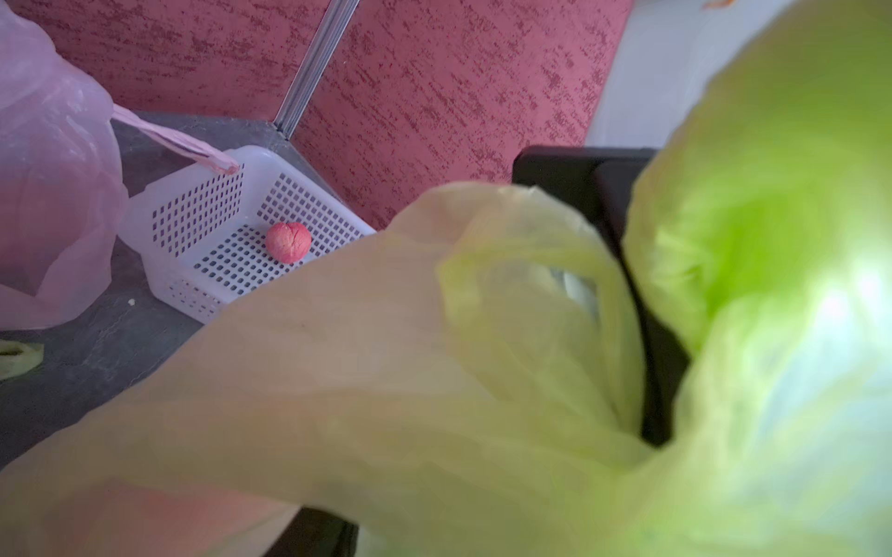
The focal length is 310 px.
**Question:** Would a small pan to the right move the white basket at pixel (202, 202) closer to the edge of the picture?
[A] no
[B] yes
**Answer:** B

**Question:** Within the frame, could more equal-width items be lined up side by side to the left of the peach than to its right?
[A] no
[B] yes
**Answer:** A

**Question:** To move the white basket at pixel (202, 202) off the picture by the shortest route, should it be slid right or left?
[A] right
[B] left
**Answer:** B

